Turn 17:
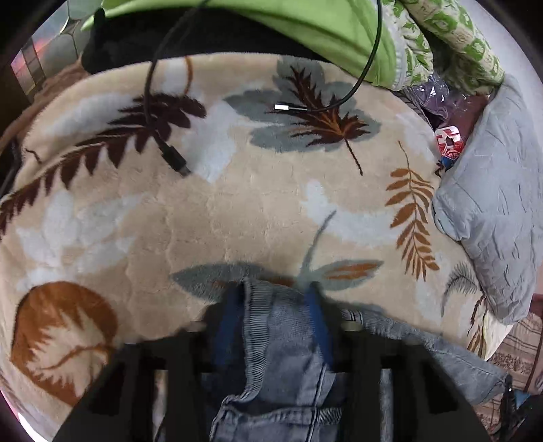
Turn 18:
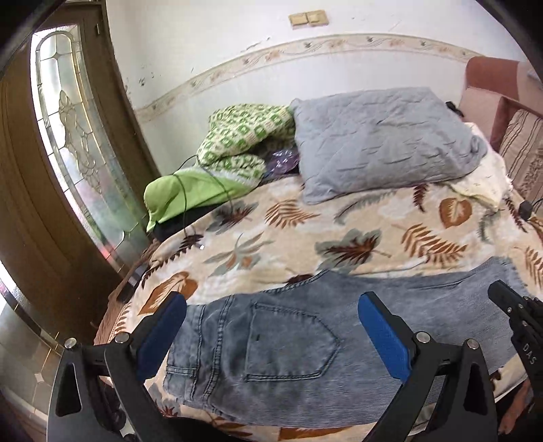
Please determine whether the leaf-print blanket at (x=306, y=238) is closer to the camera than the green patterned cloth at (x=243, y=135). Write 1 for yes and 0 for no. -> 1
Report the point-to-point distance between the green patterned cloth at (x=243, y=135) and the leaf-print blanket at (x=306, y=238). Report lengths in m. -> Estimated: 0.417 meters.
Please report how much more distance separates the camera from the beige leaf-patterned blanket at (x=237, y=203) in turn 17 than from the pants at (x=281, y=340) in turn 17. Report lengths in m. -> That's about 0.024 meters.
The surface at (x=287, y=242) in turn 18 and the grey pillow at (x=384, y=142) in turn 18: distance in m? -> It's about 0.398 meters.
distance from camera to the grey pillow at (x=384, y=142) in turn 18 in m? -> Around 0.489 meters.
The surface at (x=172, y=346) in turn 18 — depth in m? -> Maybe 0.279 meters.
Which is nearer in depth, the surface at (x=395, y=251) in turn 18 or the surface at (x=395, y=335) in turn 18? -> The surface at (x=395, y=335) in turn 18 is closer.
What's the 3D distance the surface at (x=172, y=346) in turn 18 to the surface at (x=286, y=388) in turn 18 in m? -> It's about 0.194 meters.
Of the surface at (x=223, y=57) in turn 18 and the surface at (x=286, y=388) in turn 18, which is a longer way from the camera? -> That would be the surface at (x=223, y=57) in turn 18.
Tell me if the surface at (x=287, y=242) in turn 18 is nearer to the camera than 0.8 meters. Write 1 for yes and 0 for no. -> 1
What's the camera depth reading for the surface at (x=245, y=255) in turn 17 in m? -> Around 0.135 meters.
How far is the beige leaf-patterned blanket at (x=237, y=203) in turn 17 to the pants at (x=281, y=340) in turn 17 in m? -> I get 0.092 meters.
